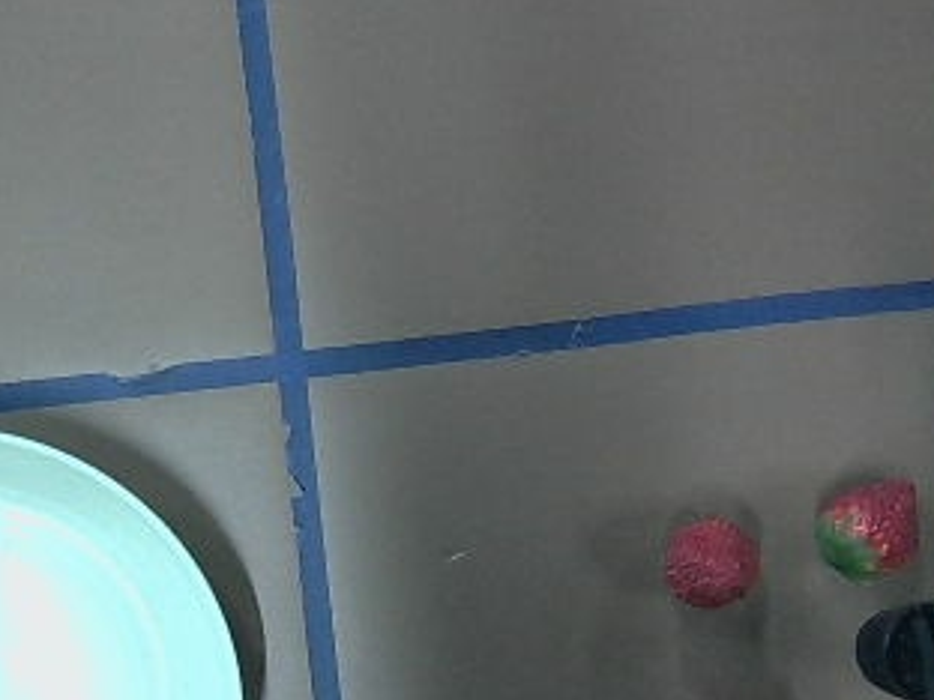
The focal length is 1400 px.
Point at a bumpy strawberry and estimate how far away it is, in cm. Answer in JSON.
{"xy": [869, 525], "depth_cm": 46.1}
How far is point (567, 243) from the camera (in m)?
0.476
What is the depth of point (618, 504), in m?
0.489
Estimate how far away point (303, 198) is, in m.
0.475
